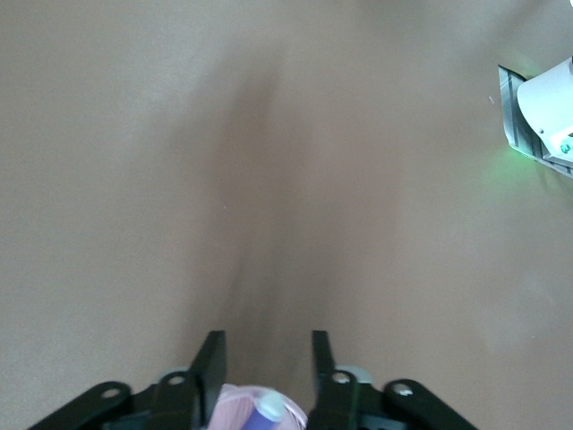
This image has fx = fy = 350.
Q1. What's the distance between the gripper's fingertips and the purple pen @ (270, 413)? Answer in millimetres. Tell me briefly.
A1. Distance from the fingertips to the purple pen @ (270, 413): 64 mm.

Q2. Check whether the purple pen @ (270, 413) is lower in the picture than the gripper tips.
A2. Yes.

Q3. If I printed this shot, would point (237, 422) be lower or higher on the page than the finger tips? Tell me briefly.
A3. In the shot, point (237, 422) appears lower than the finger tips.

